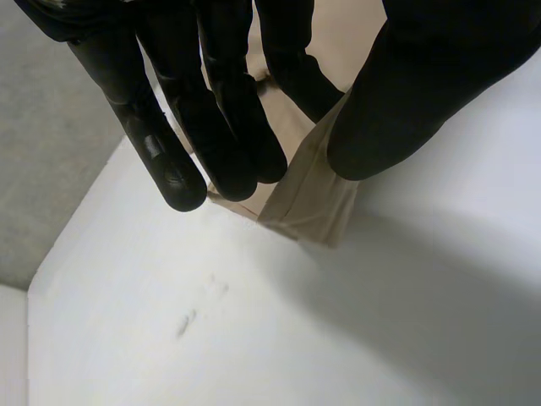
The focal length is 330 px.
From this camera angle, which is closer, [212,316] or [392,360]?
[392,360]

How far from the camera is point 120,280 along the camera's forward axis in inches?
16.61

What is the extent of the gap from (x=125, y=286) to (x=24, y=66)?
0.508m

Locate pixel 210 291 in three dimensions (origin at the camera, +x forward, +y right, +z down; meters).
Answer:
(0.293, -0.054, 0.076)

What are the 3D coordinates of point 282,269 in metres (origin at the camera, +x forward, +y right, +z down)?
(0.250, 0.009, 0.048)

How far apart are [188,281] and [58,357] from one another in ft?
0.884

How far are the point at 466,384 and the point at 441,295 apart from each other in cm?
4.2

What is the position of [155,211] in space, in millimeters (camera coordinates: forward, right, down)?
(448, -157, 8)

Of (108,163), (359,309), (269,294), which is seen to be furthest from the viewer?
(108,163)

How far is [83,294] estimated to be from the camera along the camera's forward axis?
484 millimetres

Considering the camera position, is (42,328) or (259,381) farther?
(42,328)

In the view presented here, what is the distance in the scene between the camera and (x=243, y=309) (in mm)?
257

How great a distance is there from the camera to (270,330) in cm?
23.0

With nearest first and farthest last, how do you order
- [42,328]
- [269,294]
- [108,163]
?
[269,294]
[42,328]
[108,163]

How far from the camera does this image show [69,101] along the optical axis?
2.212 feet

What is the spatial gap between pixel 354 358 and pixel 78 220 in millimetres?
670

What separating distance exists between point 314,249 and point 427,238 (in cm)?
7.7

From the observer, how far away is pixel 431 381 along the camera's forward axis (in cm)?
16.0

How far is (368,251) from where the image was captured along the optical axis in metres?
0.211

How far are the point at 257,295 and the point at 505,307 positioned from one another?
0.157 metres

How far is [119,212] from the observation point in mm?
536

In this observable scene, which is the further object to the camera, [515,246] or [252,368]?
[252,368]

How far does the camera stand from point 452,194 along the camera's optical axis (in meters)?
0.197
